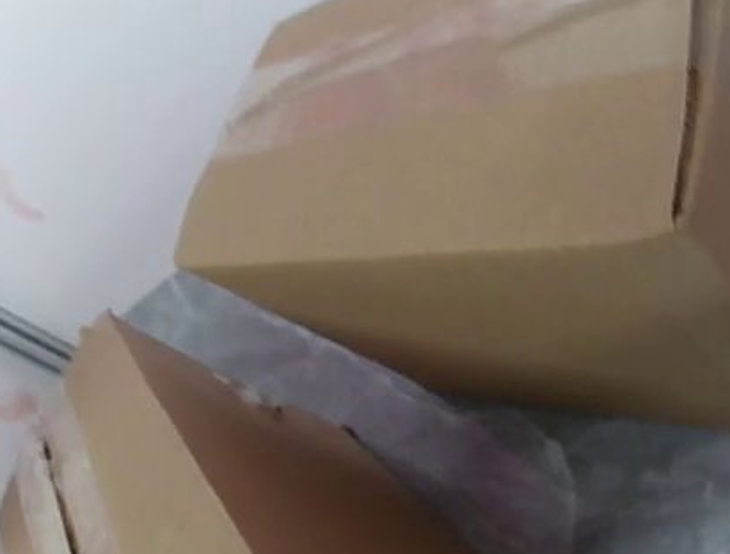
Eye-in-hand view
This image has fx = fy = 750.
(1) Tell me how far it is between the surface at (23, 199) and the surface at (317, 160).
Options: 26 cm | 52 cm | 37 cm
Solution: 52 cm
(2) Please report how much more distance separates the camera from the surface at (15, 551) than from the surface at (700, 315).
Options: 8 cm | 4 cm | 13 cm
Solution: 13 cm
(3) Depth reading at the surface at (450, 270)?
Options: 20 cm | 12 cm | 34 cm
Solution: 20 cm
(4) Of the surface at (515, 41) and the surface at (626, 411), which has the smaller depth?
Options: the surface at (626, 411) | the surface at (515, 41)
Solution: the surface at (515, 41)
(5) Looking at this photo, would you say the surface at (23, 199) is nearer to the camera than the surface at (317, 160)?
Options: Yes | No
Solution: No
